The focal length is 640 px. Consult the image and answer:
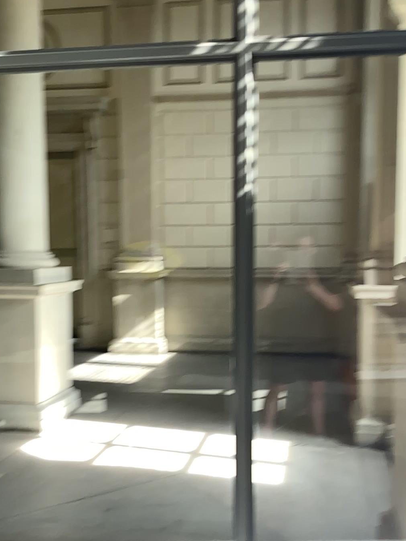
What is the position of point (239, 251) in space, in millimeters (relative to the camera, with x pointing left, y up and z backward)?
(-137, 72, -2398)

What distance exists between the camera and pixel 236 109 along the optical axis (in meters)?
2.35

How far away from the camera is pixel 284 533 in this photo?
350cm

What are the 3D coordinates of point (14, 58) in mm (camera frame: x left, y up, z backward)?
(706, 792, -2451)

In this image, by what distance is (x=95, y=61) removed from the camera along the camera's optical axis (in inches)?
95.5

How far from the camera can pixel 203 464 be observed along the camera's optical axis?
15.2 ft

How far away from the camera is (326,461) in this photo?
4795 millimetres

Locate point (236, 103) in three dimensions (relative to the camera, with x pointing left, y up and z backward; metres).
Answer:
(-0.12, 0.60, -2.34)

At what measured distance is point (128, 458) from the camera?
15.6ft

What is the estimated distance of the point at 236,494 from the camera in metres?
3.28

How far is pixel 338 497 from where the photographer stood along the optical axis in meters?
4.02

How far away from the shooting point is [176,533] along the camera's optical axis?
351 centimetres
